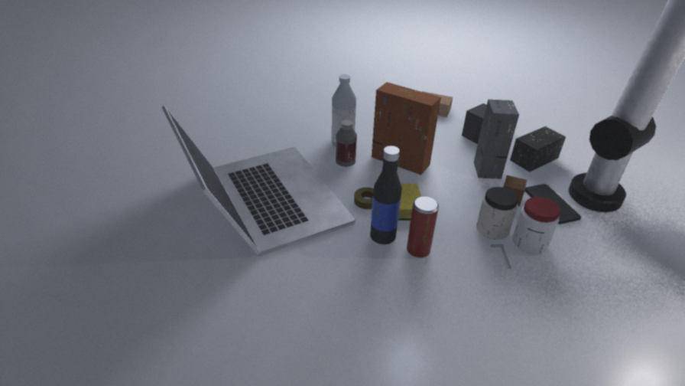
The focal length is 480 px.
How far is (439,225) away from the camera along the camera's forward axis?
1136 mm

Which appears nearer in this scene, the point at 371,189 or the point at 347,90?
the point at 371,189

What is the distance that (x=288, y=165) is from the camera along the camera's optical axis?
1.299 meters

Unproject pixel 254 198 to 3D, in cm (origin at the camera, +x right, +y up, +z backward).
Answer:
(-21.4, -1.4, -118.0)

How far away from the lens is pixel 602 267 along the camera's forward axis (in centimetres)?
104.0

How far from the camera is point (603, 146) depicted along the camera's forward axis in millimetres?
1114

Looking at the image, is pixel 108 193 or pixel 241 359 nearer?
pixel 241 359

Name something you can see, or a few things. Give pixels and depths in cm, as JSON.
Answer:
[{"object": "jar", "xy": [536, 225], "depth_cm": 101.6}, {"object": "box", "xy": [495, 138], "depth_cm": 121.4}]

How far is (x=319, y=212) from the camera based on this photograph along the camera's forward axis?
3.756ft

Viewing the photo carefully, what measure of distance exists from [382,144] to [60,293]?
0.825 m

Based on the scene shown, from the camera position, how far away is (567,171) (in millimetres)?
1325

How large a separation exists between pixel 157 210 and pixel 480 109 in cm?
93.4

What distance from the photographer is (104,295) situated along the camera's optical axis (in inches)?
37.36

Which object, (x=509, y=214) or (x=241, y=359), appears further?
(x=509, y=214)

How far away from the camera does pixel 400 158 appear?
4.273 feet

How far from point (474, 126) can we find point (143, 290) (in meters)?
0.982

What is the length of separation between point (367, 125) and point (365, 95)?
8.29 inches

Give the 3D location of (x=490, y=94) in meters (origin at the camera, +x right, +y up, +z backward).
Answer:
(0.519, 0.345, -1.692)
